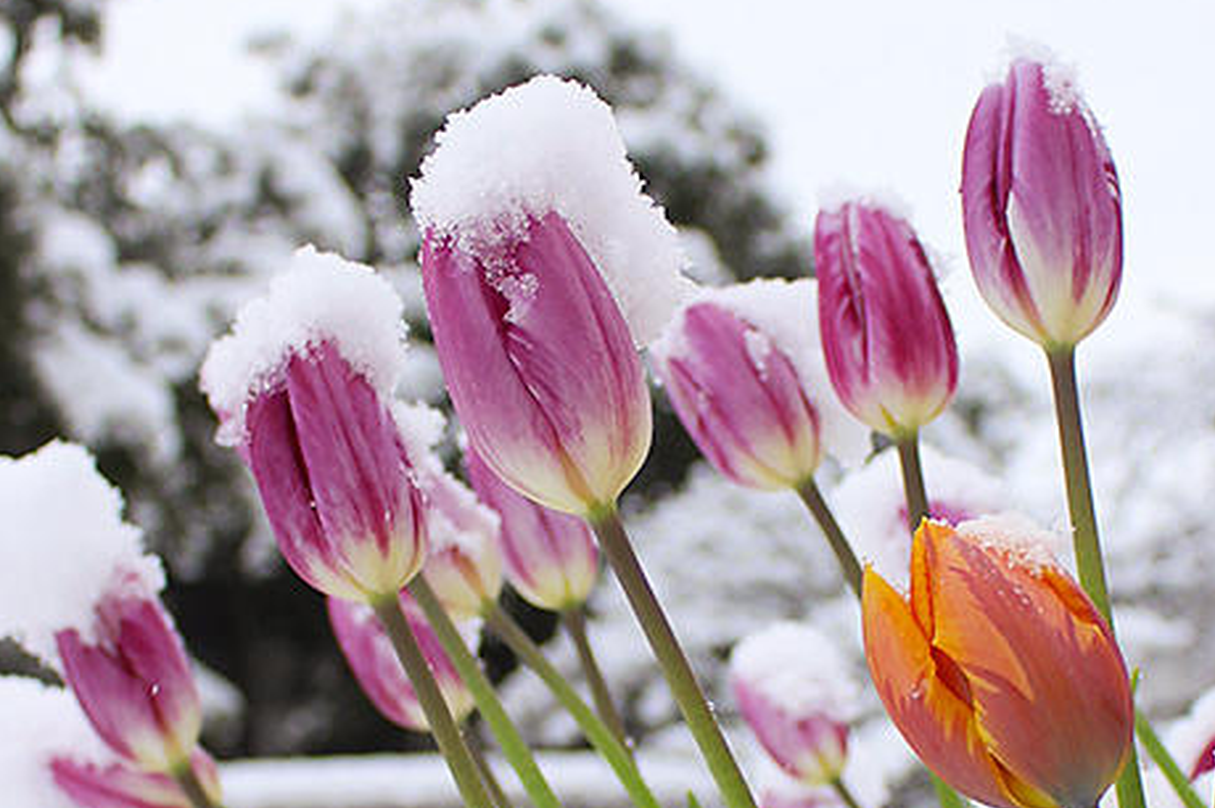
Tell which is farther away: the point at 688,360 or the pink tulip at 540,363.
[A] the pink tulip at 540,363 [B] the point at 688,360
B
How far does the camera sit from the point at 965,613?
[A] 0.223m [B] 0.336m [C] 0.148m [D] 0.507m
D
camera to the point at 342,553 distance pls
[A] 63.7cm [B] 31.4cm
A
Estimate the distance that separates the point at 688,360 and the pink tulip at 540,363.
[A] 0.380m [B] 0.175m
B
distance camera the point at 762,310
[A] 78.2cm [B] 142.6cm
A
